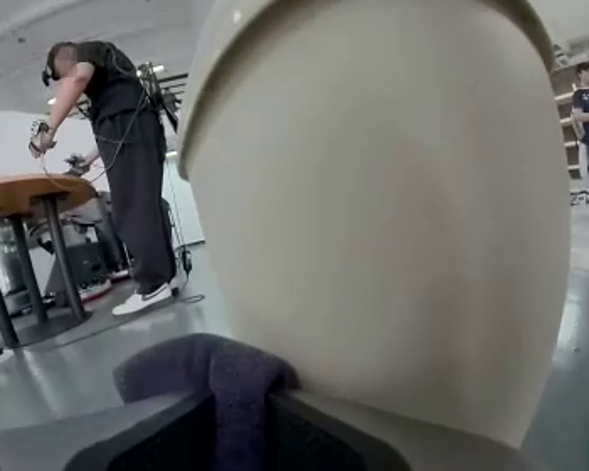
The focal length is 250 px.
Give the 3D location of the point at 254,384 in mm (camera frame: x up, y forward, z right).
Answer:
(-61, 92, -14)

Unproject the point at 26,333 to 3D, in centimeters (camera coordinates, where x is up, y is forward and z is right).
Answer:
(-52.0, 83.7, -145.2)

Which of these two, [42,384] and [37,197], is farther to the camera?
[37,197]

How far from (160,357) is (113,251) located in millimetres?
2772

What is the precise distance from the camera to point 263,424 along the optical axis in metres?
0.087

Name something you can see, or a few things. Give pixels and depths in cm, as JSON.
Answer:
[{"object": "dark purple cloth", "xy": [219, 391], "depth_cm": 8.9}]

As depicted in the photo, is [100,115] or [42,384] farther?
[100,115]

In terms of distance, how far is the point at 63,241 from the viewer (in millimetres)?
1007

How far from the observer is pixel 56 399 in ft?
1.209

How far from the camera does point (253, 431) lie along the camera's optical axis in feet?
0.279

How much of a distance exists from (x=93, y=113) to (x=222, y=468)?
4.909 ft

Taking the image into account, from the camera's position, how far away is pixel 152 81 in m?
1.098

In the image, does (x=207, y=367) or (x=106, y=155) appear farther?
(x=106, y=155)

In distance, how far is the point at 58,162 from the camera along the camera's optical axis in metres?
2.540

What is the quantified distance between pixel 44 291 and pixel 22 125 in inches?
121.62

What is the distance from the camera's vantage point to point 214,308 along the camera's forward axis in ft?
3.214

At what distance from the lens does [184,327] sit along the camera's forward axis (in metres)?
0.817

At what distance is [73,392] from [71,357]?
293 mm
